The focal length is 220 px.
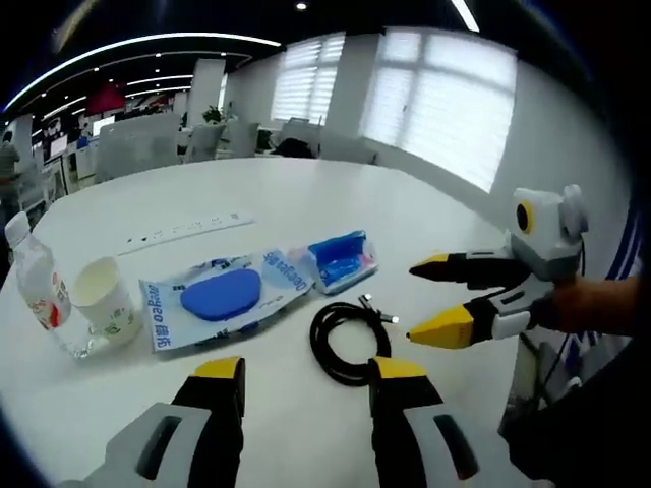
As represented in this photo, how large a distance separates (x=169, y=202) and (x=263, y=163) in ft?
1.442

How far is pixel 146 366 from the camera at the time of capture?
165mm

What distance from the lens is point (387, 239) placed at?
453mm

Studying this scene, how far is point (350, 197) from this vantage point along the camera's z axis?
1.990ft

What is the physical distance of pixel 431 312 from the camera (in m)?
0.303

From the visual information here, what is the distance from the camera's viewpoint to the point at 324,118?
269.3 centimetres

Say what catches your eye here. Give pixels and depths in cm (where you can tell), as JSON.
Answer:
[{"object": "wet wipes packet", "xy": [222, 302], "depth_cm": 24.7}, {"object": "white round table", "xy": [305, 193], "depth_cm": 57.5}, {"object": "white power strip", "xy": [183, 230], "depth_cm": 36.8}, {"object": "paper cup", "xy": [102, 299]}, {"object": "clear plastic bottle", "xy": [36, 288]}, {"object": "blue tissue pack", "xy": [343, 261], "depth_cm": 35.4}]

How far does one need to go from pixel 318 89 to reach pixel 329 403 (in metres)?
3.597

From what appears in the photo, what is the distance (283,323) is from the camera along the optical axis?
255 millimetres

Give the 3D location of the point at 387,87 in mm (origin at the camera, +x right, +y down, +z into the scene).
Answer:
(796, -1944, 1827)

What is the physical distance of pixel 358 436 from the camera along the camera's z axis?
0.513 feet

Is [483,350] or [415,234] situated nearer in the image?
[483,350]

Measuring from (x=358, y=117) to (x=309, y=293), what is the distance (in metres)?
2.737

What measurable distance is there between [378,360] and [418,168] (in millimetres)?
2285

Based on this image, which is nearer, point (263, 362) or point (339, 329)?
point (263, 362)

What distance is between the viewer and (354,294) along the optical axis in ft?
1.030

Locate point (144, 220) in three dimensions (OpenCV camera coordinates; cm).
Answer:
(-40.0, -8.5, 37.6)
